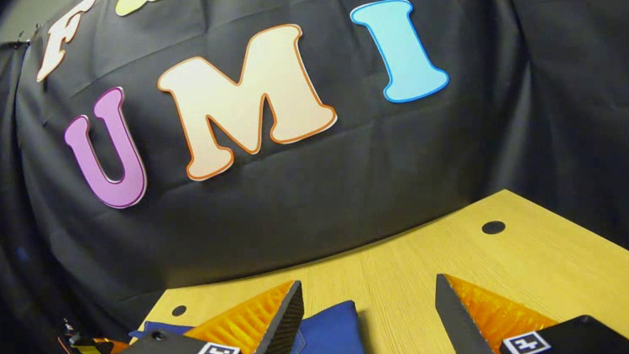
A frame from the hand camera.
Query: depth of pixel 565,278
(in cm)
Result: Approximately 26.1 centimetres.
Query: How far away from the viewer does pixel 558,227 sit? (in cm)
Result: Approximately 38.0 centimetres.
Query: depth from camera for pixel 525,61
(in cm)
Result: Approximately 56.8 centimetres.
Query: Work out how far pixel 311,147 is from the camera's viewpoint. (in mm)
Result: Approximately 596 millimetres.
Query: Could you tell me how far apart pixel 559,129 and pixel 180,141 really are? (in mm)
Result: Approximately 1085 millimetres.
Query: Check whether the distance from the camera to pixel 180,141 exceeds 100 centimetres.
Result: No.
